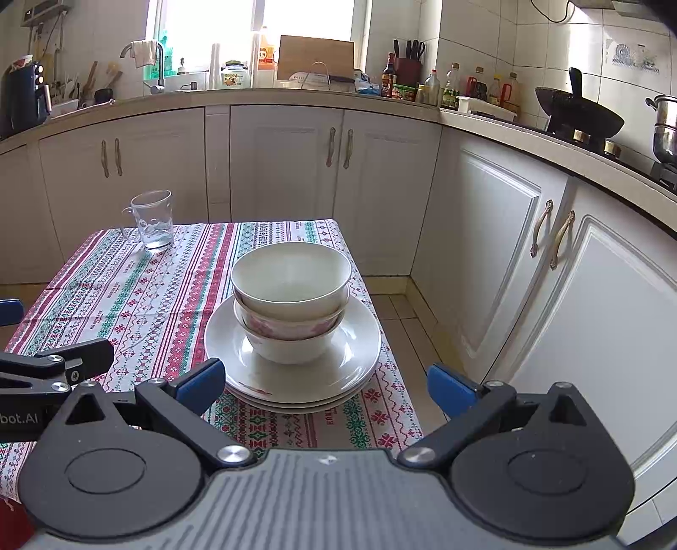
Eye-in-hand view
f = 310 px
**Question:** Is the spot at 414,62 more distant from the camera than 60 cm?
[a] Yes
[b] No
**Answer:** [a] Yes

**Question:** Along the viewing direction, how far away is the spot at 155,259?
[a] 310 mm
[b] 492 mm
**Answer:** [b] 492 mm

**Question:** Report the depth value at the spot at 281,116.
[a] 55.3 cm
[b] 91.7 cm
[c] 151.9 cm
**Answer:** [b] 91.7 cm

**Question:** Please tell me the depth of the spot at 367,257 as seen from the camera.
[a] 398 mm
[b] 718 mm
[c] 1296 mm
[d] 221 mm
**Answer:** [c] 1296 mm

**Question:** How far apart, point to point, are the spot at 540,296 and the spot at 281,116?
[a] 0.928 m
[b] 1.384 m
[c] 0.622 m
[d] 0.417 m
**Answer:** [a] 0.928 m

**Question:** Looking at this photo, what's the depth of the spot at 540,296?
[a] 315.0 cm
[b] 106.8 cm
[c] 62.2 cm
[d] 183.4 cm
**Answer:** [c] 62.2 cm

